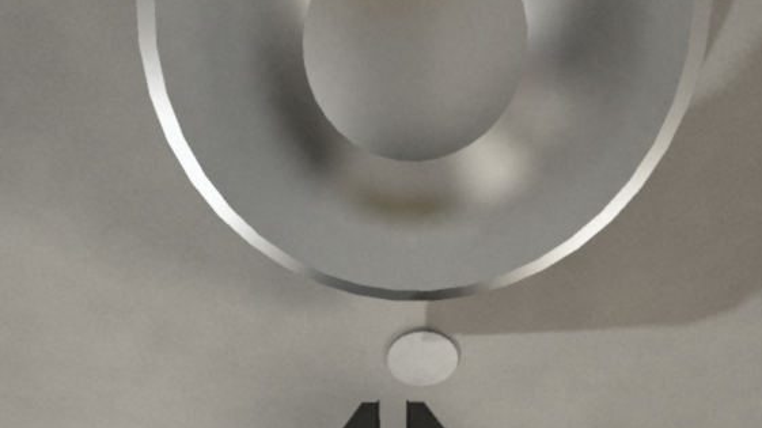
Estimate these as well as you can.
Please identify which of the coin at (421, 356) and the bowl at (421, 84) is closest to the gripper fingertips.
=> The coin
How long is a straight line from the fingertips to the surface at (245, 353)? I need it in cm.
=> Approximately 5.8 cm
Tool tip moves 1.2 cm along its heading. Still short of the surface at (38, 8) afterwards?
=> Yes
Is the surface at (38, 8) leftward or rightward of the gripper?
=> Left
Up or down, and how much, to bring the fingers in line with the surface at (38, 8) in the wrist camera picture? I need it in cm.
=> Up by 10.0 cm
